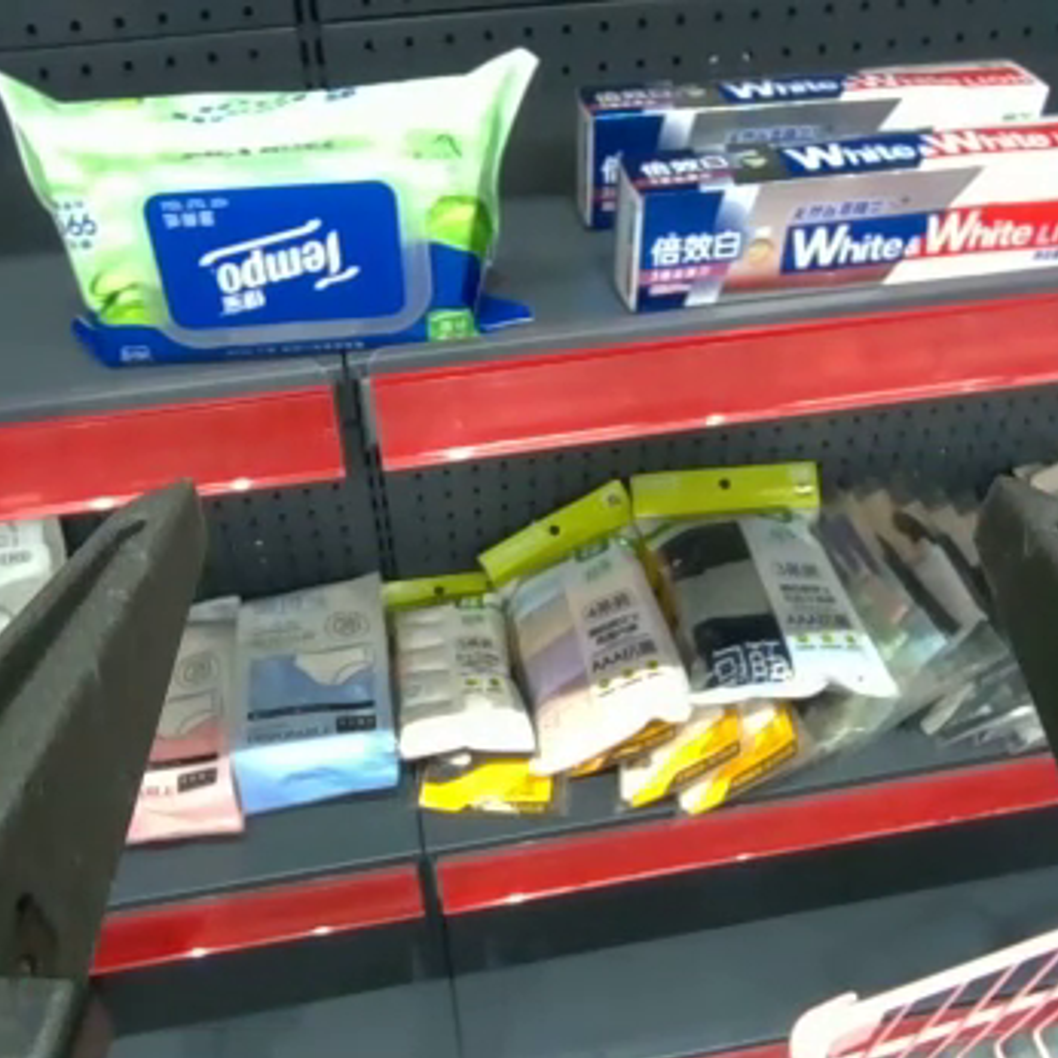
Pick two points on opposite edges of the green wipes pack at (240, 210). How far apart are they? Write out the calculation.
Real span ≈ 17.0 cm
Opposite edges: (56, 218), (496, 200)
Span in the image = √((496 − 56)² + (218 − 200)²) = 440 px
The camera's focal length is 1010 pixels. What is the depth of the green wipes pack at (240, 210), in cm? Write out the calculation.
Distance = focal length × real span / span in the image = 1010 × 17.0 / 440 = 39.0 cm
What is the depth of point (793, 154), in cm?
43.1
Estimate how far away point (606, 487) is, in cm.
84.4
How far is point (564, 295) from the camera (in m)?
0.462
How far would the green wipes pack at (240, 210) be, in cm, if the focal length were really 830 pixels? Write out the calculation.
Distance = focal length × real span / span in the image = 830 × 17.0 / 440 = 32.1 cm
